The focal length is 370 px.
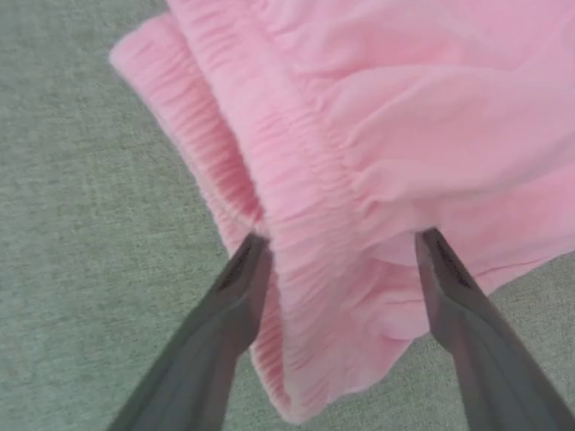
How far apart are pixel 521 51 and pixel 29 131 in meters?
0.153

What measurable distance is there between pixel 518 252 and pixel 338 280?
65 mm

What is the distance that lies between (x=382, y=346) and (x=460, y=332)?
57mm

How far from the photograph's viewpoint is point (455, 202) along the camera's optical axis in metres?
0.103

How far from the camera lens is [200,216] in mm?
120

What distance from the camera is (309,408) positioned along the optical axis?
0.121 meters

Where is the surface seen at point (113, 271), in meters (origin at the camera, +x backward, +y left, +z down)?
(-0.120, 0.050, 0.016)

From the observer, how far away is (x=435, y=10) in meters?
0.105

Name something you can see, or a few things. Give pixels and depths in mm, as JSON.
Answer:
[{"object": "gathered waistband", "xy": [302, 172], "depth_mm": 88}]

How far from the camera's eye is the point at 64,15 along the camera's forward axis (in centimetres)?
11.7

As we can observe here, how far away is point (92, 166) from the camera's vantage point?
11.8 centimetres

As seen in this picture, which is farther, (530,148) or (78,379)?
(78,379)

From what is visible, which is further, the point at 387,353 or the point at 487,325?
the point at 387,353

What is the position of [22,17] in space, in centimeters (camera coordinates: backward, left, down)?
(-11.8, 7.9, -5.9)

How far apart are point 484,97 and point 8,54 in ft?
0.463

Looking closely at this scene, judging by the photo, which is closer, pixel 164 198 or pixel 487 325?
pixel 487 325

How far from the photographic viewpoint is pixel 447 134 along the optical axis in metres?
0.096

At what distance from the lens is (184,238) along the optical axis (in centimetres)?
12.0
